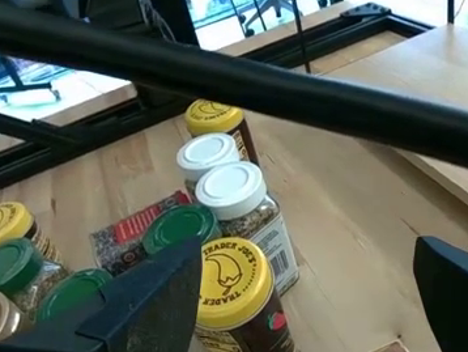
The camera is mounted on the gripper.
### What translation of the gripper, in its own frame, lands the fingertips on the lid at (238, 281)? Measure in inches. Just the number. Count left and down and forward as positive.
[1.0, 2.4, 3.1]

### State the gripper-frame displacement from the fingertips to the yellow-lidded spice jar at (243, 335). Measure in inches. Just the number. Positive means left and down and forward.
[0.9, 3.4, 2.7]

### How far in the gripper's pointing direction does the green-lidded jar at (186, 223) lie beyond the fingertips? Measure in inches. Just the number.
5.0

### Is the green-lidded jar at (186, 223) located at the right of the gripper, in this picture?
no

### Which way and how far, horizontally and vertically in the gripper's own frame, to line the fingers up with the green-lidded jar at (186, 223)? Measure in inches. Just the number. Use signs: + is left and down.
[2.4, 2.1]

